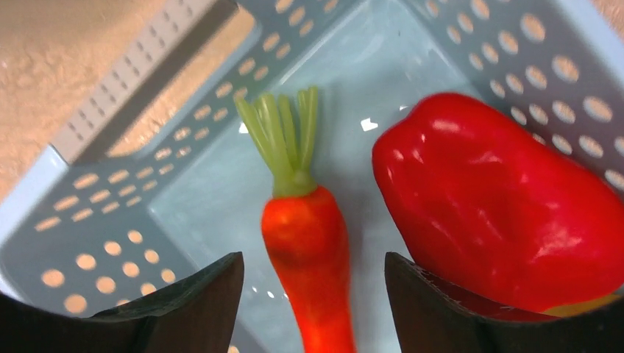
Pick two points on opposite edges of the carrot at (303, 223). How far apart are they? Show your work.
Physical size ~ 3.8 cm
Edges: (261, 232), (342, 216)
Size in the image = sqrt((342 - 261)**2 + (232 - 216)**2) = 83 px
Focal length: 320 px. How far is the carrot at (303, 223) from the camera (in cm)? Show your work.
Distance from the camera = focal length * physical size / size in the image = 320 * 3.8 / 83 = 14.7 cm
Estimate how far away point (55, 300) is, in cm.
13.6
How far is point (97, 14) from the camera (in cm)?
18.8
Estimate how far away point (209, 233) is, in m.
0.197
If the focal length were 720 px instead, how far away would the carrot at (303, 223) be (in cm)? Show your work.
Distance from the camera = focal length * physical size / size in the image = 720 * 3.8 / 83 = 33.0 cm
